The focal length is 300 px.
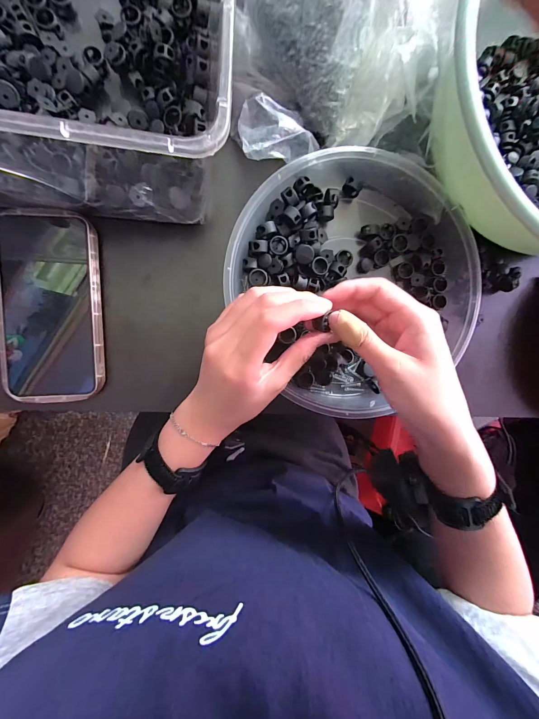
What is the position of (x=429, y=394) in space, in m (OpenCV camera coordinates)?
(0.101, 0.022, 0.190)

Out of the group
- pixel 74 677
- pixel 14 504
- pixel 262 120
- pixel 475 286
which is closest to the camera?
pixel 74 677

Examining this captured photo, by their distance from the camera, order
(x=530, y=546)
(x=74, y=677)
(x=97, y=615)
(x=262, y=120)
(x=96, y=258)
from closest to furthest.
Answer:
1. (x=74, y=677)
2. (x=97, y=615)
3. (x=262, y=120)
4. (x=96, y=258)
5. (x=530, y=546)

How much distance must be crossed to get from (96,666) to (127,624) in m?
0.02

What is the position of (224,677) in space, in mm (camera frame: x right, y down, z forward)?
(-26, 179, 169)

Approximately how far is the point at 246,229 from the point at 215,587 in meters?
0.28

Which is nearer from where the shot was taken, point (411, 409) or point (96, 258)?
point (411, 409)

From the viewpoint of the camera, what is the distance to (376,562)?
296 millimetres

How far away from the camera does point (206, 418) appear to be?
24.6 centimetres

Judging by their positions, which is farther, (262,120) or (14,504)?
(14,504)

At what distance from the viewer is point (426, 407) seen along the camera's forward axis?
19.4cm

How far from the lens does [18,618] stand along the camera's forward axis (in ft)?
0.77

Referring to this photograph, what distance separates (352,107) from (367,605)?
42.7 centimetres

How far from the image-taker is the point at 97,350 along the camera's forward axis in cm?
26.1

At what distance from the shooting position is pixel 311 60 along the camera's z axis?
0.23 m

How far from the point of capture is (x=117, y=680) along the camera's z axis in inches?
6.57

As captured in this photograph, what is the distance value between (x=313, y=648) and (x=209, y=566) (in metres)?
0.09

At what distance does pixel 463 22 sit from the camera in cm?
20.8

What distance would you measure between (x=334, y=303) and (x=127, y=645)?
0.837 feet

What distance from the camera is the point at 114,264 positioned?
0.898 ft

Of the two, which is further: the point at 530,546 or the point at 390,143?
the point at 530,546

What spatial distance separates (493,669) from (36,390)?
409 mm

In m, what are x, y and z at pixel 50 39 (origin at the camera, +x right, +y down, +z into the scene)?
(-0.179, -0.262, 0.246)
